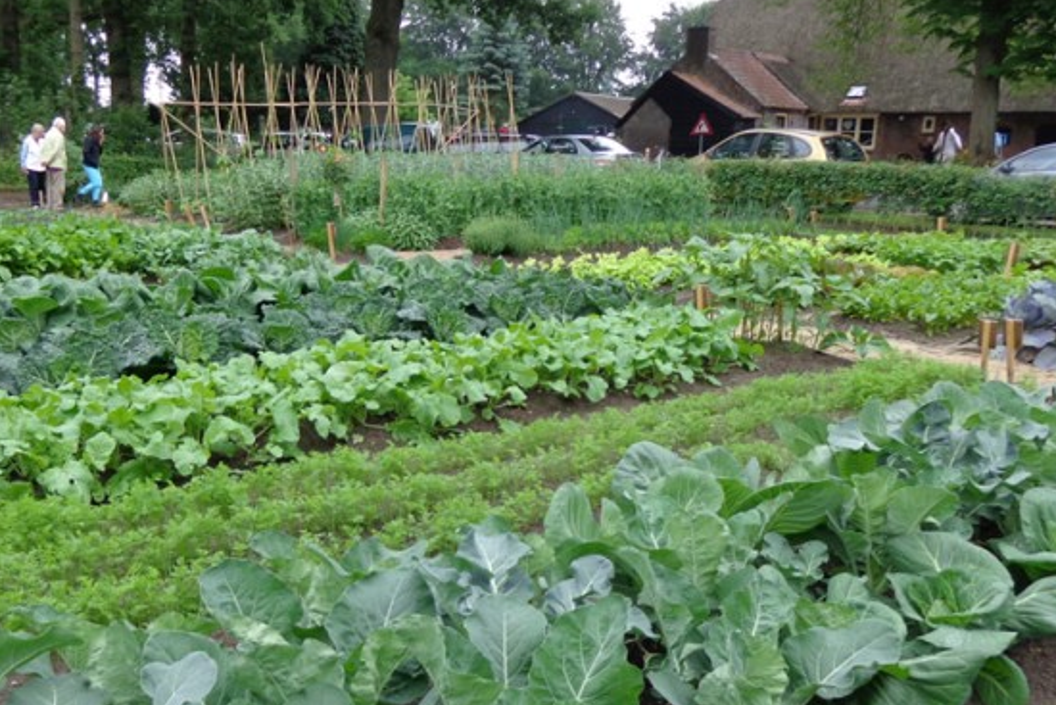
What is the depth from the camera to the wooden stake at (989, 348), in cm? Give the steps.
Edge pixels: (986, 317), (986, 379)
Real span across the view: about 39.1 cm
Apparent span = 379 - 317 = 62 px
Focal length: about 1030 px
Distance = focal length * real span / apparent span = 1030 * 39.1 / 62 = 649.6 cm
